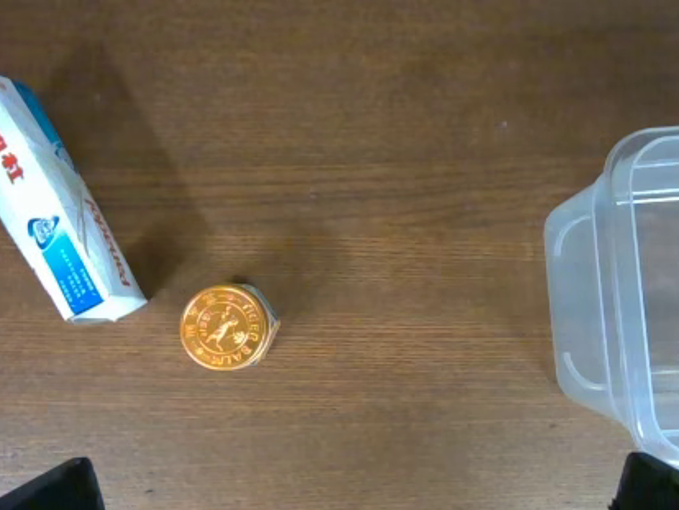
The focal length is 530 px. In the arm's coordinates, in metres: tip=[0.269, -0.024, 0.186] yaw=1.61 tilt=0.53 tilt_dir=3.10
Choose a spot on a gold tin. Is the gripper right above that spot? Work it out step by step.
Gold tin: pixel (228, 325)
Spot straight below the gripper: (345, 384)
Offset right in the picture ≈ -0.053 m
Offset up in the picture ≈ 0.031 m
Picture right, in the arm's axes = (cos(yaw), sin(yaw)) = (cos(1.61), sin(1.61)) = (-0.039, 0.999)
Picture up, in the arm's axes = (-sin(yaw), cos(yaw)) = (-0.999, -0.039)
Move = offset right · picture right + offset up · picture up = -0.053 · (-0.039, 0.999) + 0.031 · (-0.999, -0.039) = (-0.029, -0.054) m
New position = tip + move = (0.269, -0.024) + (-0.029, -0.054) = (0.240, -0.078) m
Distance to move = √((-0.029)² + (-0.054)²) = 0.061 m
Lined up (within 0.02 m)? 0.061 ≥ 0.02, so no
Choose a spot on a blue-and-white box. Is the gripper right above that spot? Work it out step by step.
Blue-and-white box: pixel (43, 197)
Spot straight below the gripper: (345, 384)
Offset right in the picture ≈ -0.140 m
Offset up in the picture ≈ 0.089 m
Picture right, in the arm's axes = (cos(yaw), sin(yaw)) = (cos(1.61), sin(1.61)) = (-0.039, 0.999)
Picture up, in the arm's axes = (-sin(yaw), cos(yaw)) = (-0.999, -0.039)
Move = offset right · picture right + offset up · picture up = -0.140 · (-0.039, 0.999) + 0.089 · (-0.999, -0.039) = (-0.083, -0.143) m
New position = tip + move = (0.269, -0.024) + (-0.083, -0.143) = (0.186, -0.167) m
Distance to move = √((-0.083)² + (-0.143)²) = 0.165 m
Lined up (within 0.02 m)? 0.165 ≥ 0.02, so no
